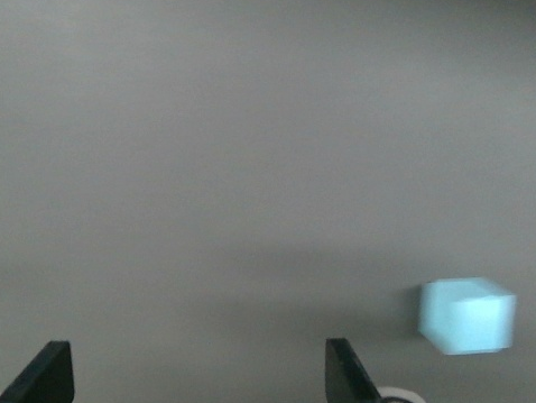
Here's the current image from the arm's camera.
[request] For the blue block near x=468, y=314, what's the left/right correction for the gripper? A rough figure will do.
[reply] About 273 mm to the right, I think.
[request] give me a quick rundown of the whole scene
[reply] A plain grey surface fills most of the view, with a slightly blurred light blue cube at the lower right. Two black gripper fingers show at the bottom edge, and part of something white and rounded pokes in near the right one.
[request] Forward gap along the tool axis between gripper tips and the blue block near x=468, y=314? A rough figure will do.
[reply] 302 mm from the fingertips.
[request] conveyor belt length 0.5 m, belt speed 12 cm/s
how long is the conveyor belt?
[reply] The conveyor belt is 0.5 m long.
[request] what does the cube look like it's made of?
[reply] It looks like smooth plastic, though the blur makes it hard to be certain.
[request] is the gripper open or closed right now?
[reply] It's open, with a wide gap between the two black fingers.
